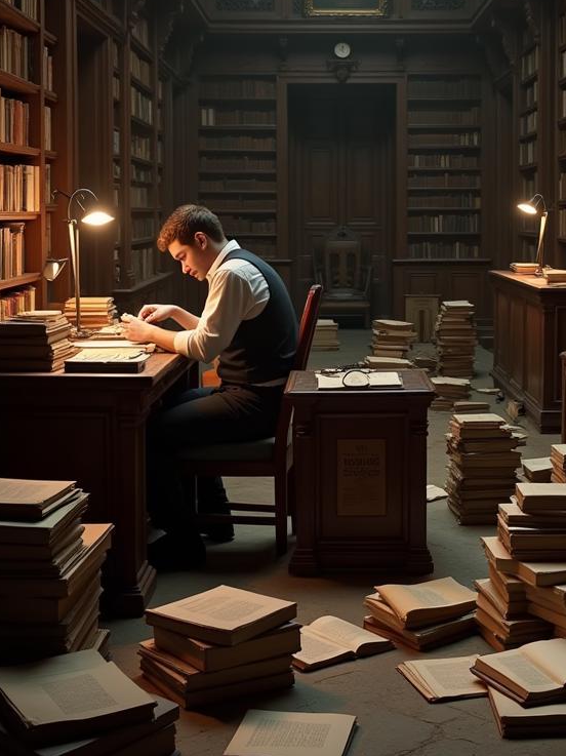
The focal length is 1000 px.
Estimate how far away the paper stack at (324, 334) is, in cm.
997.7
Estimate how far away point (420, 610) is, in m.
3.27
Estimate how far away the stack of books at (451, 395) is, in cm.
729.7
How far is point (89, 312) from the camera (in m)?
4.85
